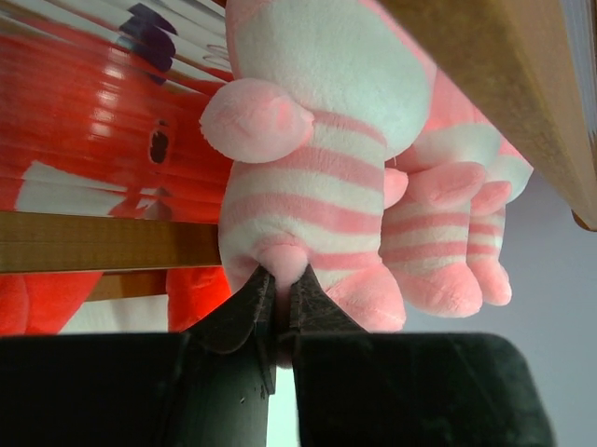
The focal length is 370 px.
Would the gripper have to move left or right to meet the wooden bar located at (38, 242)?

left

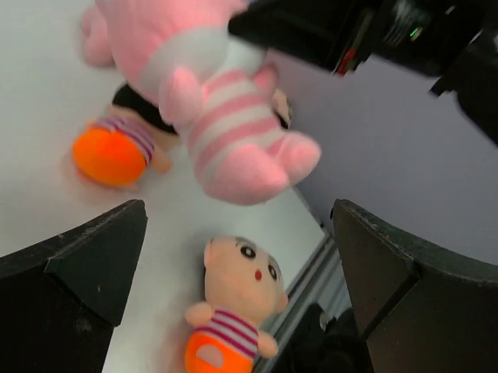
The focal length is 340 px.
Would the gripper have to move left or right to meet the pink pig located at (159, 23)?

left

